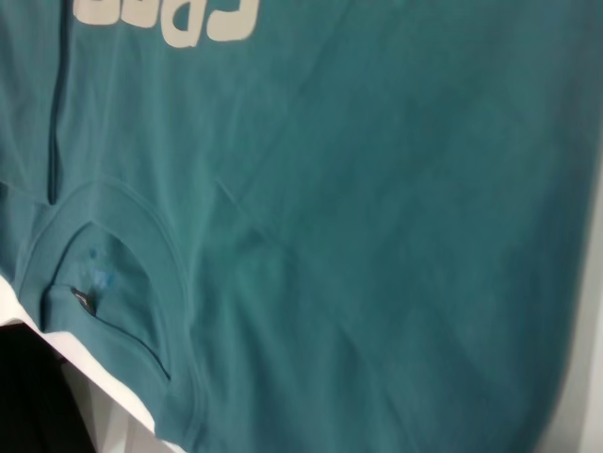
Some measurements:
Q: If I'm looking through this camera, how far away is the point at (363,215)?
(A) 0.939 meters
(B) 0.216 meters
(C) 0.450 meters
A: (B) 0.216 meters
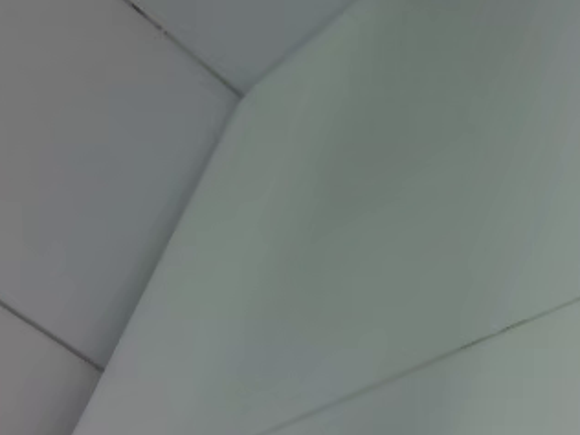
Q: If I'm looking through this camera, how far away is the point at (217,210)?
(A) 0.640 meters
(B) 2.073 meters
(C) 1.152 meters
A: (C) 1.152 meters
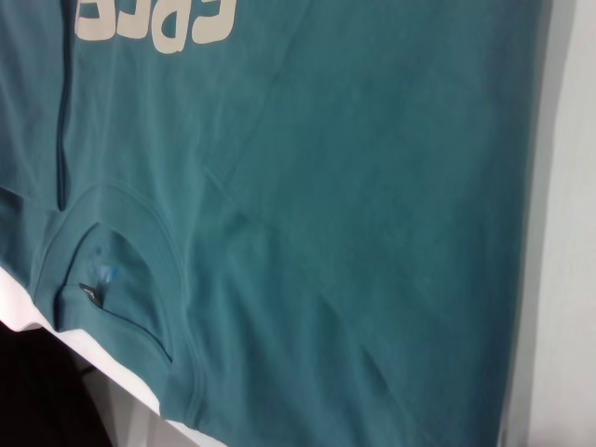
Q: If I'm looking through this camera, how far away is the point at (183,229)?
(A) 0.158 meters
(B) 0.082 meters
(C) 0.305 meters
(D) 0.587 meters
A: (C) 0.305 meters
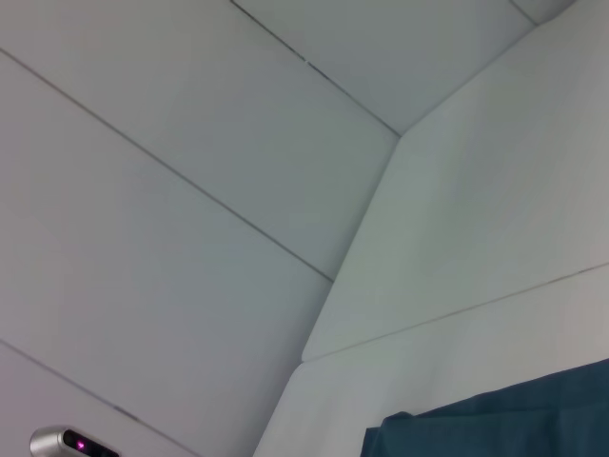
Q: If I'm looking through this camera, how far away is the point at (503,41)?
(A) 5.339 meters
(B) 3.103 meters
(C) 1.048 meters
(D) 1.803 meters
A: (C) 1.048 meters
